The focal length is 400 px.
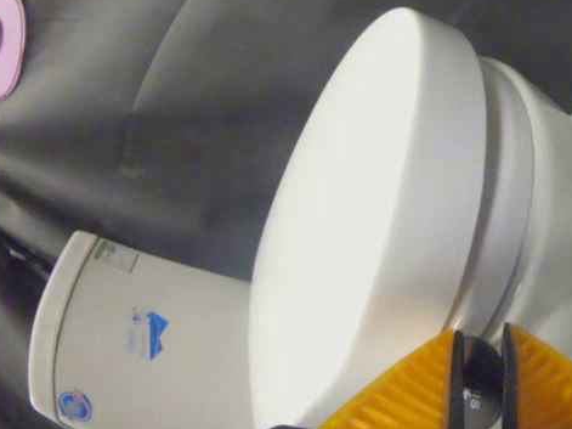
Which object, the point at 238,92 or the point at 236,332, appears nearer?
the point at 236,332

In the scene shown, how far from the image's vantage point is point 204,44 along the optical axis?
1.838ft

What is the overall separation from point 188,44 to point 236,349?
48.3cm

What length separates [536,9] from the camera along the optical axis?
0.428 meters

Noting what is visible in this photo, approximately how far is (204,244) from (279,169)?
0.957ft

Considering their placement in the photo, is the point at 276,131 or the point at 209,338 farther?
the point at 276,131

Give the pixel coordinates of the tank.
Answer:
(145, 338)

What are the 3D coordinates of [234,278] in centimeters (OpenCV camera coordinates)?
(-7.5, 9.7, 54.3)

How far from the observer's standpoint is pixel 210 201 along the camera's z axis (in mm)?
789

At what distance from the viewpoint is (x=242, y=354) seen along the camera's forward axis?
45.9cm

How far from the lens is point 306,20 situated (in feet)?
1.681

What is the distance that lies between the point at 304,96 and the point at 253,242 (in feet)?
1.264

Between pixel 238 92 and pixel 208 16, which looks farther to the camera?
pixel 238 92

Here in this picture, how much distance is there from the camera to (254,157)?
0.702m

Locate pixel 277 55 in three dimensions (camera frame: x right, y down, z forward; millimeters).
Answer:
(-32, -262, 559)

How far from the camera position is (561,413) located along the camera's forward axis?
0.071 metres

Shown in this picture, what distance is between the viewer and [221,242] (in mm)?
870

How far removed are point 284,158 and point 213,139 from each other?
135 mm

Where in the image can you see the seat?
(507, 181)
